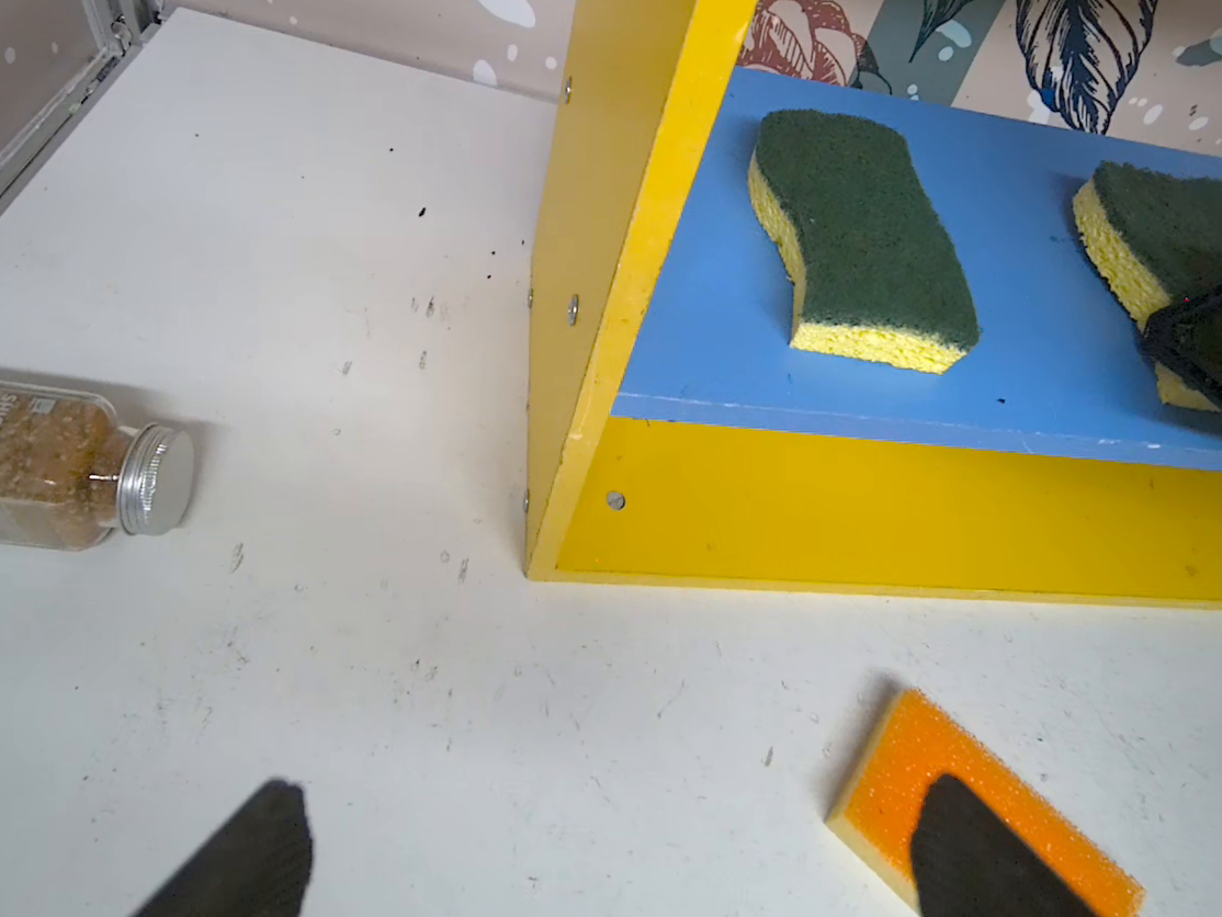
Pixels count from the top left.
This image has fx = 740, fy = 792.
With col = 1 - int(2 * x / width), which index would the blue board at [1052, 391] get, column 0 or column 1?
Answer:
column 0
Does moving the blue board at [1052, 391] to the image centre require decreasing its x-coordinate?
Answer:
yes
